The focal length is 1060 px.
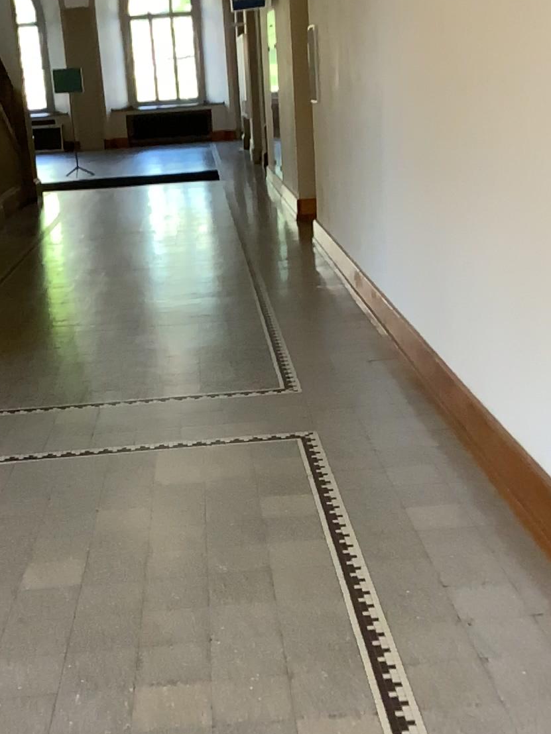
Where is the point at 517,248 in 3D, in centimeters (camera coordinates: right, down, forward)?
(78, -38, 344)

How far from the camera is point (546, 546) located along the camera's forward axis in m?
3.25

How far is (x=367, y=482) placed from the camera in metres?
3.97

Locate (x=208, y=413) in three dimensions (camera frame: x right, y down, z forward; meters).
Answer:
(-0.31, 0.21, 4.82)

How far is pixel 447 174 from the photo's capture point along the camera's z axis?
4.24 metres

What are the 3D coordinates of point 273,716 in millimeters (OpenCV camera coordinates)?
(-5, 847, 2556)

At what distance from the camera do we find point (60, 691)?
2.70 metres

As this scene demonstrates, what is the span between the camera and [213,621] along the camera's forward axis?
3.01 metres

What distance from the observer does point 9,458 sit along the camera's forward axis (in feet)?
14.5

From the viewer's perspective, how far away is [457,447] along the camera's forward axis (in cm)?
431

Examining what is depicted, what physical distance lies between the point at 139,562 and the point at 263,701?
0.91 meters

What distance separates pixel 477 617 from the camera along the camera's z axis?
2.96m

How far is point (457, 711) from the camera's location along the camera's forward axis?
2.54 metres
